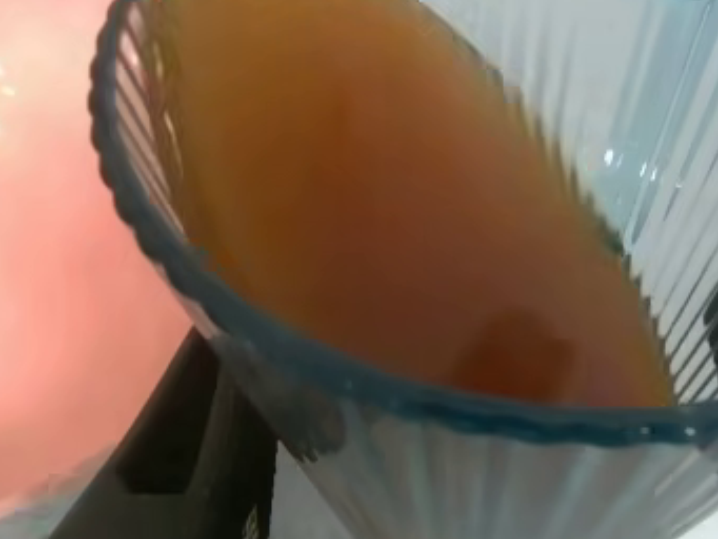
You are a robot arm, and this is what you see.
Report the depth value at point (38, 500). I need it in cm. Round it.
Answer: 12 centimeters
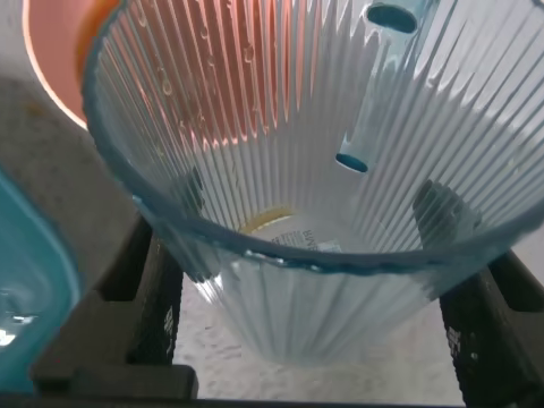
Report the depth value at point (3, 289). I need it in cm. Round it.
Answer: 24 centimeters
